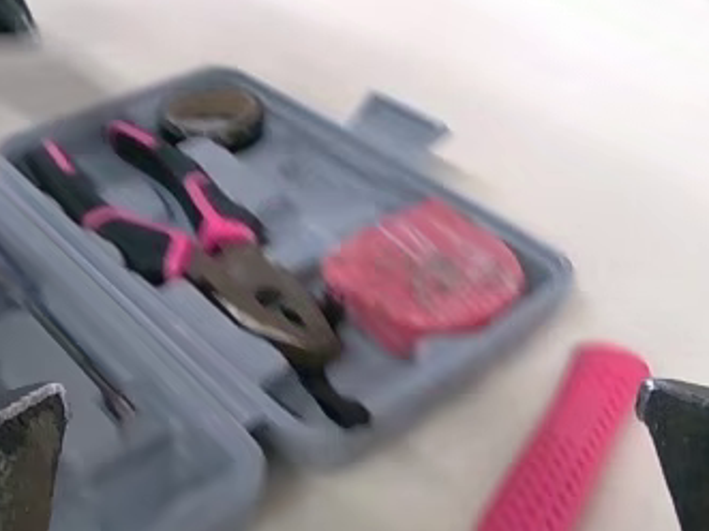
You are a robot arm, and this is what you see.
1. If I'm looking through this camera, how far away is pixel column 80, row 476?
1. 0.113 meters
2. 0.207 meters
2
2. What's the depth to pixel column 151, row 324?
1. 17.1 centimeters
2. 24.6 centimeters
2
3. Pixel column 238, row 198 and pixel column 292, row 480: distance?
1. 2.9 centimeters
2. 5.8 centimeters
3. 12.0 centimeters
3
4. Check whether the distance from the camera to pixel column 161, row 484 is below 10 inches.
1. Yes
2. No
1
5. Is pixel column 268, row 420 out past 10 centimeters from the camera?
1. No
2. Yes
2
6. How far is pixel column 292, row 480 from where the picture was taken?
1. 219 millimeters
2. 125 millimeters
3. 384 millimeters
1
